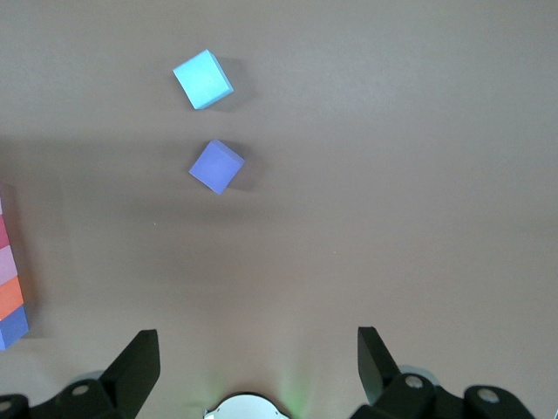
distance from fingertips to the light blue block at 204,82?
Approximately 0.413 meters
